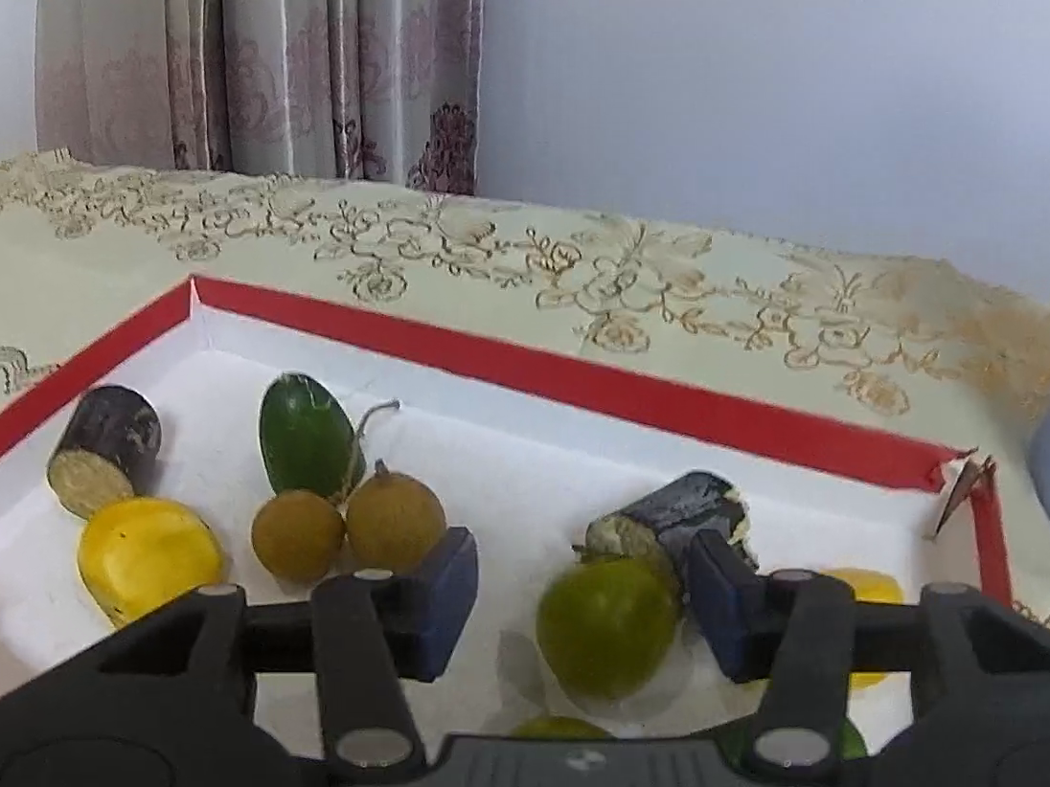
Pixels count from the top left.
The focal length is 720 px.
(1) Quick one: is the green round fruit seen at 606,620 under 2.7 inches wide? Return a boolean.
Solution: true
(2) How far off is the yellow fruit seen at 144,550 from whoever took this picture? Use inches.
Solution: 6.3 inches
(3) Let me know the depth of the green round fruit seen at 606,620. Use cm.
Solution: 15.8 centimetres
